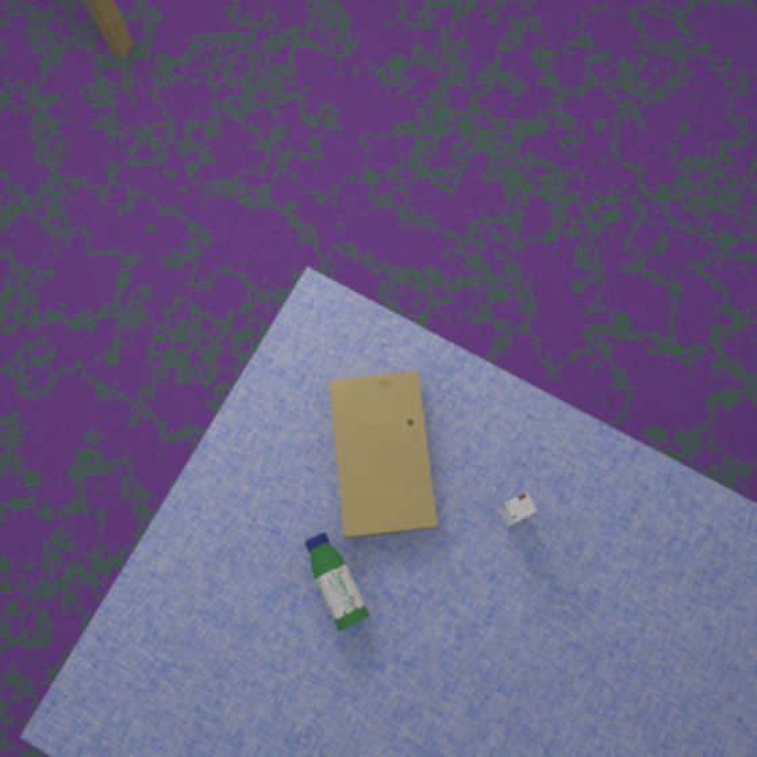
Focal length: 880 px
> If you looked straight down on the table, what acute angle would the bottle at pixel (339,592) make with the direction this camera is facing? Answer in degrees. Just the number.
22
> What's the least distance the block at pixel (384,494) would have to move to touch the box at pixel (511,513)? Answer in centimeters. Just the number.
8.2
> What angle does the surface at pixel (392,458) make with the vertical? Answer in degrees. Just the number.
90
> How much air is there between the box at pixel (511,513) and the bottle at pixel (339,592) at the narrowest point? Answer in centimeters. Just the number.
20.7
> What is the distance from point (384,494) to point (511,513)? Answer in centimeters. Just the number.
16.2
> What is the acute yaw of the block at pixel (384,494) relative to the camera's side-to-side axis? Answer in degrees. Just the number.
84
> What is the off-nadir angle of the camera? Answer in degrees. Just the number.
14
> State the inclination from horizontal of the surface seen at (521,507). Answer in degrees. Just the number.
0
